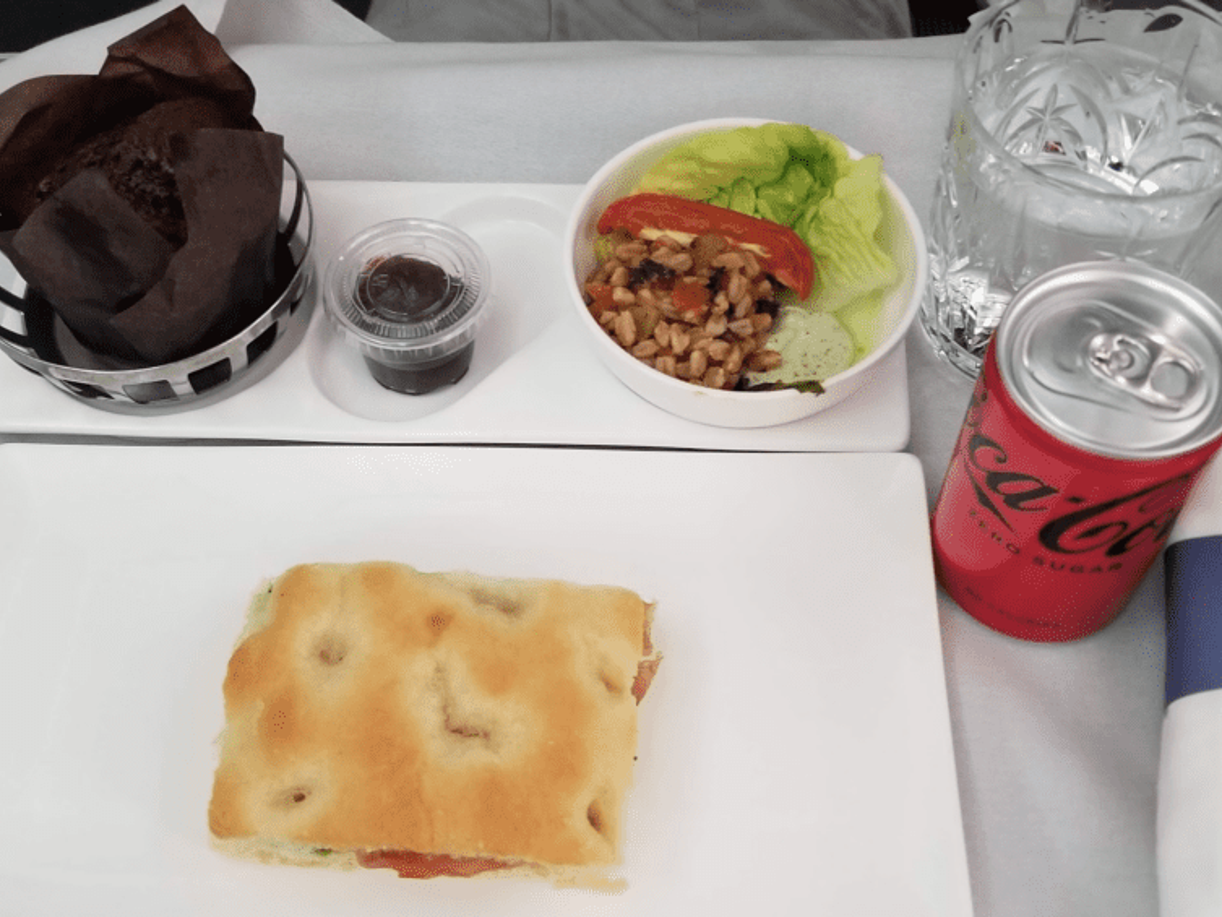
Query: Where along the depth axis is the toasted focaccia bread, counting from the camera, in cm? Roughly is fine. Digits only.
Result: 35
Query: Please tell me the depth of the white tray near [495, 387] as seen from the camera. [cm] Roughly is fine. Digits only.
Result: 43
Query: From where the camera sits, does the coca-cola can near [1083, 443] lie nearer than the white salad bowl? Write 1 for yes and 0 for no.
Result: 1
Query: Next, the distance between the white tray near [495, 387] and the coca-cola can near [1083, 443]. [cm] Roughly is fine. Digits only.
Result: 17
Query: Give me the range from the camera to the black and white striped basket near [141, 383]. [cm] Roughly is fine. Digits only.
Result: 40
Query: Based on this photo, what's the distance between the toasted focaccia bread near [434, 724] and the white salad bowl near [714, 398], in cm? Roughly is fine. Digits only.
Result: 11
Query: Which is farther from the spot the photo was taken from, point [557, 90] or point [1200, 383]?
Result: point [557, 90]
Query: Report the depth value at point [518, 114]. [cm] Roughly is fine. Digits only.
Result: 48
